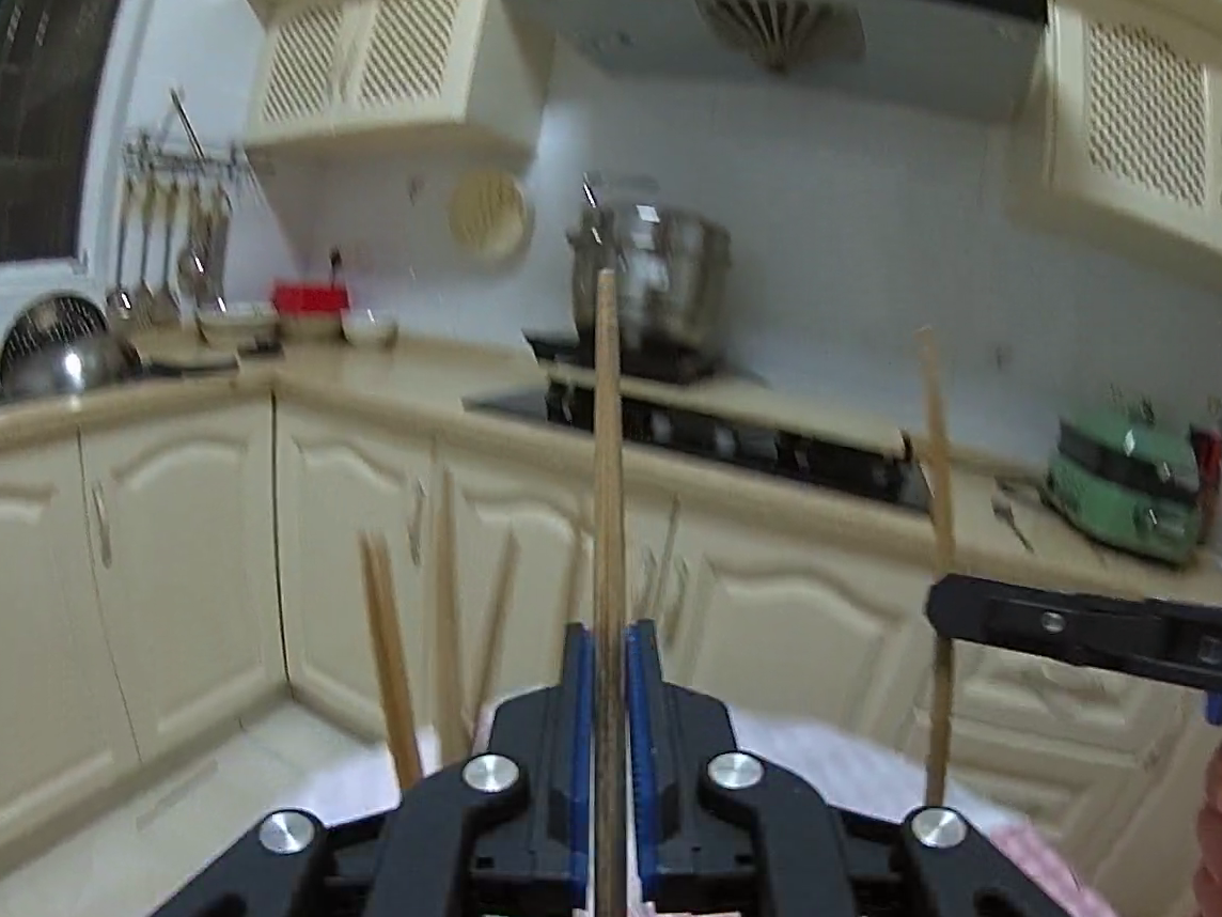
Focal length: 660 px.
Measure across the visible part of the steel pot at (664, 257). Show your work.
Actual size ~ 27.1 cm
Opposite edges: (573, 266), (725, 282)
Size in pixels = sqrt((725 - 573)**2 + (282 - 266)**2) = 153 px
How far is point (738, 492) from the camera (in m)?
0.853
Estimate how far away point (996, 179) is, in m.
1.073
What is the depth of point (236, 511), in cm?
113.0
